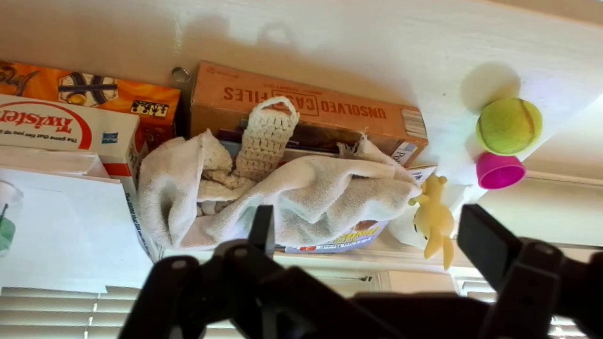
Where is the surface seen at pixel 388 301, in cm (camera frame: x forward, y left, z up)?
(9.4, -2.3, -3.5)

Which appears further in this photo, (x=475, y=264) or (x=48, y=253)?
(x=48, y=253)

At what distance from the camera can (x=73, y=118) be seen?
11.61 inches

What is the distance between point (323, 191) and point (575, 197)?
38.46 inches

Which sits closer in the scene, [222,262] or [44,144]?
[222,262]

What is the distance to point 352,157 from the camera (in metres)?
0.349

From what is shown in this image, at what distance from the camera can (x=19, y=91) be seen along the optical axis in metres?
0.311

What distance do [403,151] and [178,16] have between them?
25.4cm

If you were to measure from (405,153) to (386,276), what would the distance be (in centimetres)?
31.7

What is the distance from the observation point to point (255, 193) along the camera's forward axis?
32.4 centimetres

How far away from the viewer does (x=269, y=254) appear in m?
0.136

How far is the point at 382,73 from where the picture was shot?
35.1cm

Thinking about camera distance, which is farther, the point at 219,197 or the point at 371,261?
the point at 371,261

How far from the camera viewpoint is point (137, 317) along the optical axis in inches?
3.37

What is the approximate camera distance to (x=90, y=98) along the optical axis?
324 mm

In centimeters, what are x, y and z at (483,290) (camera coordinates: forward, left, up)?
(68.5, -35.5, -23.5)

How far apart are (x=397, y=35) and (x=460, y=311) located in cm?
28.4

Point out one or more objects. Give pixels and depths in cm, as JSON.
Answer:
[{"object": "tennis ball", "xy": [509, 126], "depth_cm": 35.9}]
